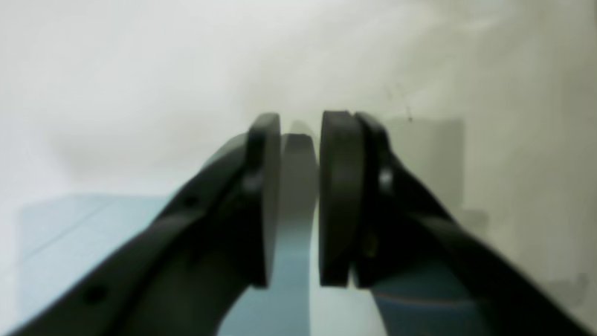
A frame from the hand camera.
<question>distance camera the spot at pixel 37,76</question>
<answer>The spot at pixel 37,76 is at a depth of 4.4 in.</answer>
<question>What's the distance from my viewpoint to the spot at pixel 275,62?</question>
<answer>Judging by eye, the spot at pixel 275,62 is 4.8 in from the camera.</answer>
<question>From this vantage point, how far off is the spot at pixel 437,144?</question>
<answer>The camera sees the spot at pixel 437,144 at a depth of 5.3 in.</answer>
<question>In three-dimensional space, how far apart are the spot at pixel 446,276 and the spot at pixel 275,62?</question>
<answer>The distance separating the spot at pixel 446,276 and the spot at pixel 275,62 is roughly 3.2 in.</answer>
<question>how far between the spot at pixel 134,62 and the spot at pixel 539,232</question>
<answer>Between the spot at pixel 134,62 and the spot at pixel 539,232, the distance is 5.9 in.</answer>
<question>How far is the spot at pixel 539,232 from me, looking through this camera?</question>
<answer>Measured from the camera, the spot at pixel 539,232 is 5.7 in away.</answer>
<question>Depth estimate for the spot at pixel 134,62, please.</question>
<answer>The range from the camera to the spot at pixel 134,62 is 4.6 in.</answer>
